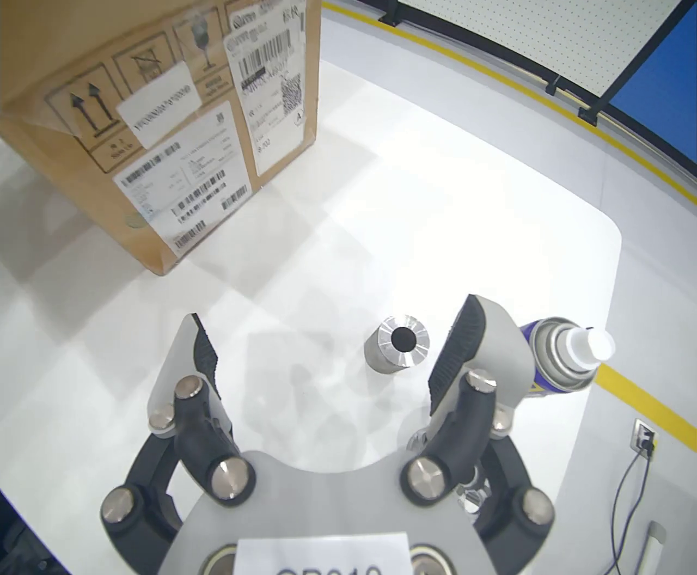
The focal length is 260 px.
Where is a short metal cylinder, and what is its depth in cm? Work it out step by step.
Location: (400, 342)
Opposite edges: (387, 318), (404, 368)
Size in the image = sqrt((404 - 387)^2 + (368 - 318)^2) = 53 px
Actual size: about 3.6 cm
Distance = focal length * actual size / size in the image = 260 * 3.6 / 53 = 17.7 cm
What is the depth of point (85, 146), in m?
0.132
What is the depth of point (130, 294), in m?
0.231
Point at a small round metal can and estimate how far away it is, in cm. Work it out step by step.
Location: (555, 376)
Opposite edges: (554, 317), (563, 393)
Size in the image = sqrt((563 - 554)^2 + (393 - 317)^2) = 77 px
Actual size: about 4.2 cm
Distance = focal length * actual size / size in the image = 260 * 4.2 / 77 = 14.2 cm
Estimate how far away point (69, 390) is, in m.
0.199
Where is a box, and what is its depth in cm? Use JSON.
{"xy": [160, 126], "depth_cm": 15.9}
